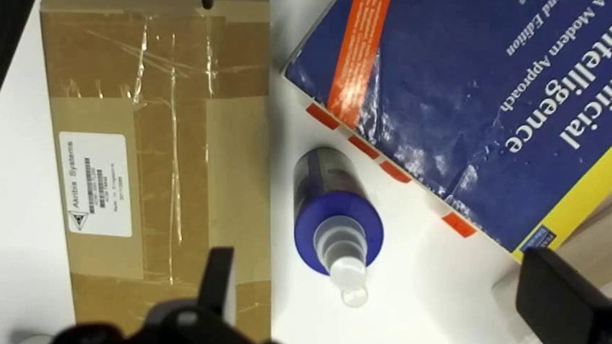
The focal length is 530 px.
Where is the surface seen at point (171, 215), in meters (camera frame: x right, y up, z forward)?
(-0.096, -0.031, 0.369)

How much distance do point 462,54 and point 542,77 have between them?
2.32 inches

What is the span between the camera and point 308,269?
441 mm

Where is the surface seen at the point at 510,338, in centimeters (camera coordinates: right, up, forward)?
(14.6, -12.0, 37.8)

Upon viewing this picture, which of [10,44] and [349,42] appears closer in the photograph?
[349,42]

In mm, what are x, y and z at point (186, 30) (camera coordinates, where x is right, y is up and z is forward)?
(-76, 90, 339)

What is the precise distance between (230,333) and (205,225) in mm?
268

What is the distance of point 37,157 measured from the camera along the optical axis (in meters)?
0.413

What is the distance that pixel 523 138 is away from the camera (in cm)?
38.9

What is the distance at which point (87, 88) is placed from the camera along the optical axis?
0.354 meters

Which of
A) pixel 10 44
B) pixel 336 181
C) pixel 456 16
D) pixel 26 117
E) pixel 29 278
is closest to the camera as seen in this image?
pixel 336 181

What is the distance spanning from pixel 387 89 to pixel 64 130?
0.227 metres

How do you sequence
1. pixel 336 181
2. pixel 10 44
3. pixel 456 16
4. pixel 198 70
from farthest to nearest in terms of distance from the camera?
pixel 10 44, pixel 456 16, pixel 198 70, pixel 336 181

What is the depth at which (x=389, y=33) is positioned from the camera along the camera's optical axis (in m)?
0.368

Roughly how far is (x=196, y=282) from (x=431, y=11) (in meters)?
0.250

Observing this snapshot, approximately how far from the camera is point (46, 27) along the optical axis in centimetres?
34.8

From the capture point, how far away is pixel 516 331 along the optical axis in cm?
37.4

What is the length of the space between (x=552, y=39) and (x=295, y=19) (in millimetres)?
178

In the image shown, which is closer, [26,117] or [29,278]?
[26,117]

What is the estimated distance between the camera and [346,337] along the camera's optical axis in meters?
0.458

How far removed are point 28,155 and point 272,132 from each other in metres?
0.198

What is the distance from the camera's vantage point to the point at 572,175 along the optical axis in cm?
39.6

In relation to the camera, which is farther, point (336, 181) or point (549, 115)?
point (549, 115)
